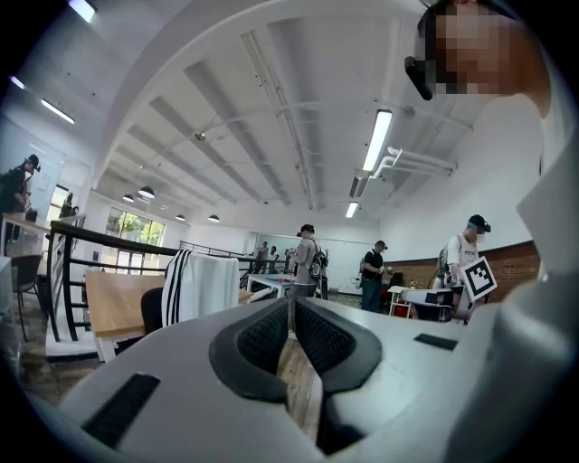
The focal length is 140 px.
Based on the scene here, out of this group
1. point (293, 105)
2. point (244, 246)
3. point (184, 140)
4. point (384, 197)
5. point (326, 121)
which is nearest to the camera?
point (293, 105)

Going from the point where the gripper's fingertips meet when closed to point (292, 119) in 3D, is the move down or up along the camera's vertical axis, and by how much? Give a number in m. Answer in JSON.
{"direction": "up", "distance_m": 1.954}

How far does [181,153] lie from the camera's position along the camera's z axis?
10.900ft

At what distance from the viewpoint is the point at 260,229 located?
6075mm

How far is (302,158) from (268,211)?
11.839 ft

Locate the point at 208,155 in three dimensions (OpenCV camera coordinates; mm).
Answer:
(-2359, -2196, 3314)

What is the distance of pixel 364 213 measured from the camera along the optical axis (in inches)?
209.32

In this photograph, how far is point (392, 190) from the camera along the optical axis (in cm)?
335.1

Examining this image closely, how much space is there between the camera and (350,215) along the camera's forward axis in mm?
4474

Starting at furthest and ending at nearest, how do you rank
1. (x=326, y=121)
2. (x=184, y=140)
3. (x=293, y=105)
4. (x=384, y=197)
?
(x=384, y=197) → (x=184, y=140) → (x=326, y=121) → (x=293, y=105)

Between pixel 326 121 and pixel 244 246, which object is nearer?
pixel 326 121

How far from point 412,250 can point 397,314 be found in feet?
5.697

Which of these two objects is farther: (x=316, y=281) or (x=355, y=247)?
(x=355, y=247)

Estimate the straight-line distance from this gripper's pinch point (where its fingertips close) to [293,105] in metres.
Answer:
2.512

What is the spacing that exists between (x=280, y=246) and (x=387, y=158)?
5103mm

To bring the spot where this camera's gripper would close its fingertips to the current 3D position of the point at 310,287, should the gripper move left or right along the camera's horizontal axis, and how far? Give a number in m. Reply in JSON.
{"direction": "right", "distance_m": 0.270}

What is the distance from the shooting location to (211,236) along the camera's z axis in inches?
236.03

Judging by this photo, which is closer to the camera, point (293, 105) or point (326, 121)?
point (293, 105)

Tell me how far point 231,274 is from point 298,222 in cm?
539.2

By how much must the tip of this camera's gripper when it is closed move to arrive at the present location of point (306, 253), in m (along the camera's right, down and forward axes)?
(0.207, 0.257, 1.762)

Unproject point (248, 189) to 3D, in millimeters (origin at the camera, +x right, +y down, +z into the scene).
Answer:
(-1744, -1729, 5404)

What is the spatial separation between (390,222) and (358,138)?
351.6 cm

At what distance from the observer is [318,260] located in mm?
1868

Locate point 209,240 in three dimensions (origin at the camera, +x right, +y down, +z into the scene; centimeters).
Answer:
(-383.2, 46.2, 593.3)

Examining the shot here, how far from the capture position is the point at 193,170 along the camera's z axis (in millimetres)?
4189

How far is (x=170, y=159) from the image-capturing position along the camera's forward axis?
10.829 feet

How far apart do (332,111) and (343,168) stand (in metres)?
1.576
